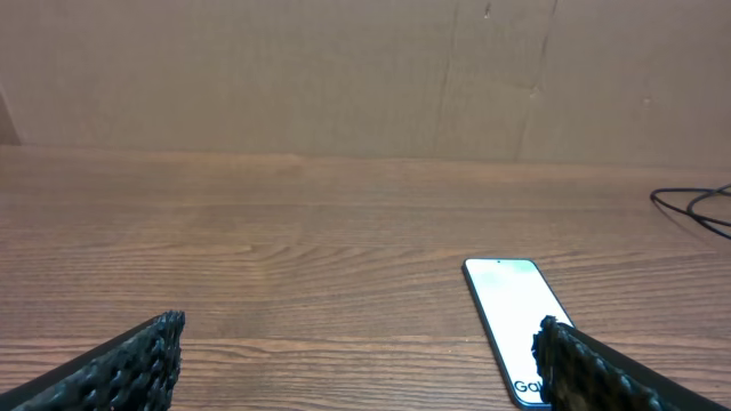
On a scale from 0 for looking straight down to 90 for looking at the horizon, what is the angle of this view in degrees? 59°.
